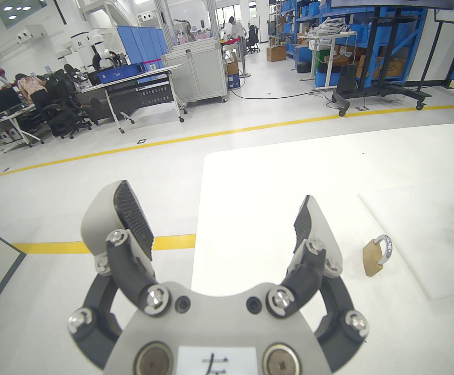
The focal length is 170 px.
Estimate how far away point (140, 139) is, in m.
2.534
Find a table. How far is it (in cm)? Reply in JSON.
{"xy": [266, 178], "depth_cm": 41.2}
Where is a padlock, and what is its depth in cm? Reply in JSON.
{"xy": [377, 257], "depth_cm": 22.3}
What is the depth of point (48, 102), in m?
2.685
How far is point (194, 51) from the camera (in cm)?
249.1
